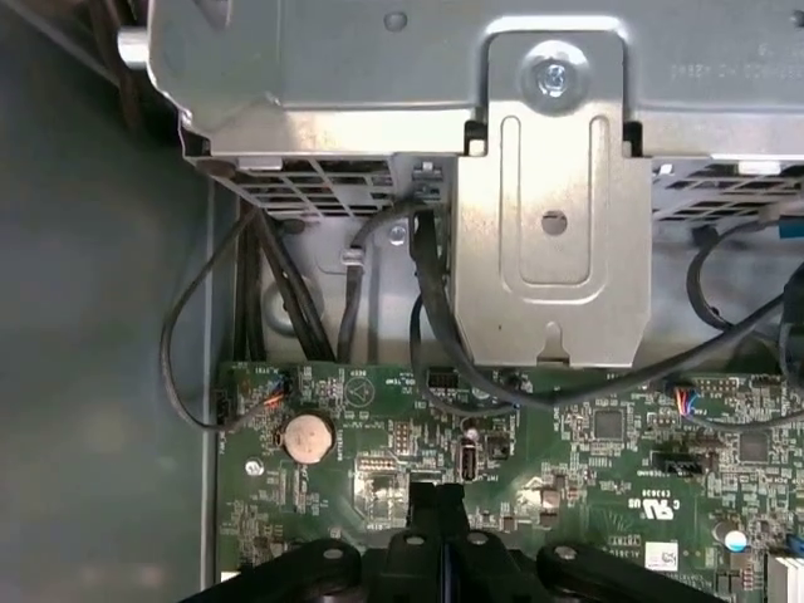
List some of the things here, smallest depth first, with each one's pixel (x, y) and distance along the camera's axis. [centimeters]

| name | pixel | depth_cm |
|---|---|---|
| silver metal bracket | [552, 231] | 12.4 |
| black cable | [441, 319] | 13.2 |
| black cable | [401, 209] | 18.2 |
| black cable | [710, 315] | 18.8 |
| black cable | [797, 416] | 19.7 |
| green circuit board | [626, 475] | 20.1 |
| silver metal bracket | [351, 256] | 21.9 |
| black cable | [300, 308] | 21.9 |
| black cable | [255, 338] | 22.2 |
| black cable | [241, 282] | 22.3 |

